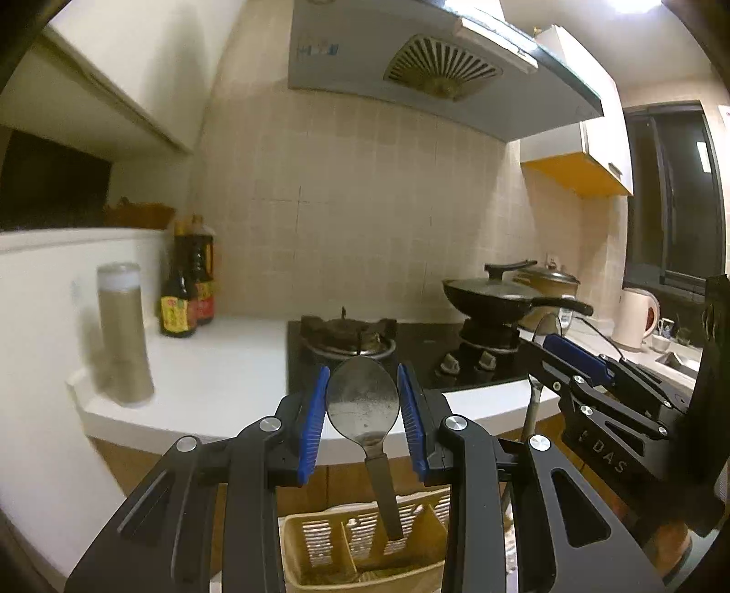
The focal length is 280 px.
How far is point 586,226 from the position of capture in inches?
44.47

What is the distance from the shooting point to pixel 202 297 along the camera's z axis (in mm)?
633

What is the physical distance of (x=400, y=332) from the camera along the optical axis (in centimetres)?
77.6

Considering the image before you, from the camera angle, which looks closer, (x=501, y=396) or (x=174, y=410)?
(x=174, y=410)

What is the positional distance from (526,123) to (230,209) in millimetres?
1064

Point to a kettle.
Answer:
(637, 319)

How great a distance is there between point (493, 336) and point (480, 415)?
375 mm

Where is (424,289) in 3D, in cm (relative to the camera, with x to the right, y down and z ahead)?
(21.0, -4.6, 97.9)

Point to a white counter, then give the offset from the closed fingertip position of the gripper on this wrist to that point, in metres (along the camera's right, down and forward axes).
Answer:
(219, 365), offset (-0.275, 0.084, 0.340)

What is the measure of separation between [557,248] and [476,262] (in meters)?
0.543

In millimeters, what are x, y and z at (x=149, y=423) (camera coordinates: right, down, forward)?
(-287, 162, 266)

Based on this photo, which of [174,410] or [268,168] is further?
[268,168]

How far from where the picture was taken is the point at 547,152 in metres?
0.830

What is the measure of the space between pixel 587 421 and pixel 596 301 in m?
1.510

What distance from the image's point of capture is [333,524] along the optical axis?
18.4 centimetres

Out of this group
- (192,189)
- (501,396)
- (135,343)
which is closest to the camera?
(135,343)

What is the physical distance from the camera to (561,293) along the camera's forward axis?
2.760ft

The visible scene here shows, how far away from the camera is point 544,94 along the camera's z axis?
1.740 feet

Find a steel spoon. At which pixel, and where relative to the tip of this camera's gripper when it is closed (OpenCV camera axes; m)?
(363, 404), offset (-0.001, 0.011, -0.009)

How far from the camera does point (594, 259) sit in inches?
43.54

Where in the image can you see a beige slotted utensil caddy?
(320,548)

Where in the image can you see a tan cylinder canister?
(123, 333)
